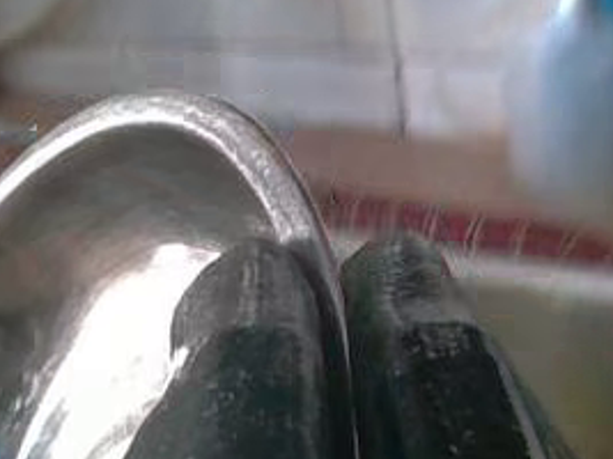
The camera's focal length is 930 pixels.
1. depth of the bowl at (8, 448)
192 mm
2. what is distance of point (269, 182) to the camera
109 mm
3. What depth does the camera see point (173, 111) at?
137 mm
4. Point (76, 141) vs point (425, 395): is the first one nearer the camera? Reply YES or NO.
NO
5. Q: distance between point (416, 432) and the bowl at (8, 448)?
147 mm
6. Estimate how far from the lens point (416, 432) is.
67 mm
